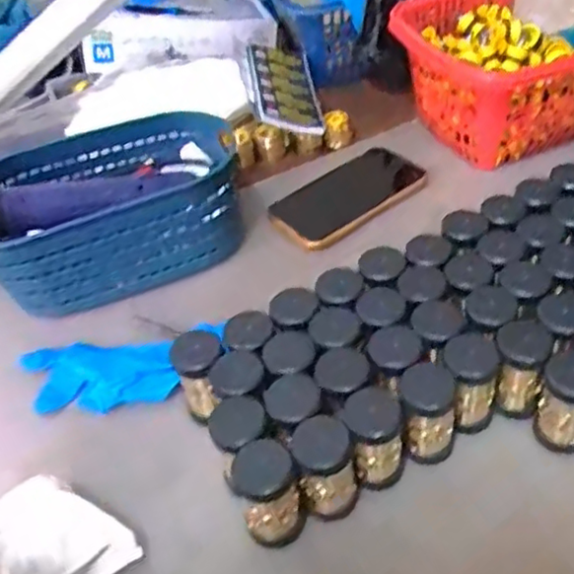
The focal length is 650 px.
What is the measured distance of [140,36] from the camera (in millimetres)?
723

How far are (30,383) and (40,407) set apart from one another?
0.076ft

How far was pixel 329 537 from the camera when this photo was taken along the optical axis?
0.39 meters

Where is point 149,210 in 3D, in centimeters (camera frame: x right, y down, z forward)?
(-10.6, -6.0, 51.4)

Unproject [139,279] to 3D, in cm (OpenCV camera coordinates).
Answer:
(-12.2, -0.6, 55.3)

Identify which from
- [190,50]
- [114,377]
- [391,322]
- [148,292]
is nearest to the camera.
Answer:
[391,322]

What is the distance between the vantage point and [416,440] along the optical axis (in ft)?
1.34

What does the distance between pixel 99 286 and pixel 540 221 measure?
35.5 centimetres

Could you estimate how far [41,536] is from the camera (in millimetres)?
392

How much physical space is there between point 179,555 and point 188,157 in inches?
14.35

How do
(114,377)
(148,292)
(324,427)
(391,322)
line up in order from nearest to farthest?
(324,427)
(391,322)
(114,377)
(148,292)

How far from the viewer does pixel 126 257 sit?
0.53m

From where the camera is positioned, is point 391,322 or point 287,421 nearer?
point 287,421

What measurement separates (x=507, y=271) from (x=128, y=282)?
304 millimetres

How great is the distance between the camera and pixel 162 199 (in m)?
0.51

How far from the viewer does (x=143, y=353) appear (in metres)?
0.48

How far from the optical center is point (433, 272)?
45.2 cm

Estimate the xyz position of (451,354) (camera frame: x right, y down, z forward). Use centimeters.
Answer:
(10.2, 4.2, 39.6)

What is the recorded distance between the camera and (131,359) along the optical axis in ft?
1.59

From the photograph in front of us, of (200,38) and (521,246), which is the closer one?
(521,246)

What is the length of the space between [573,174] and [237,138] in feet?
1.04

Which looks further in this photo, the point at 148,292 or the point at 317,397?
the point at 148,292

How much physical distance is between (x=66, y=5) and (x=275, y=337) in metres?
0.37
